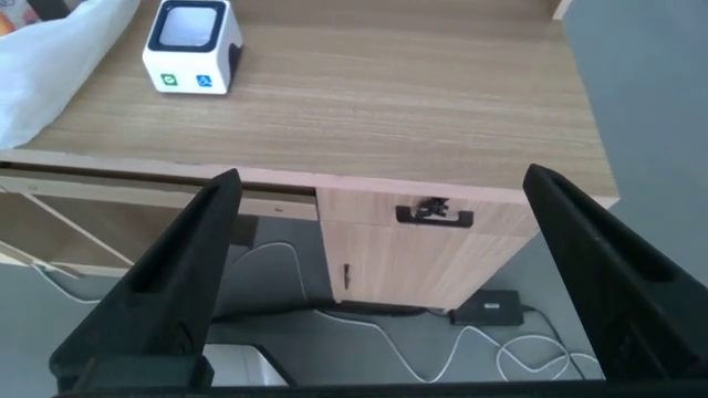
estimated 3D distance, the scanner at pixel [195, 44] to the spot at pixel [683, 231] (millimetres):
1555
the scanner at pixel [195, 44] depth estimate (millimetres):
435
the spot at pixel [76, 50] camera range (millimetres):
446
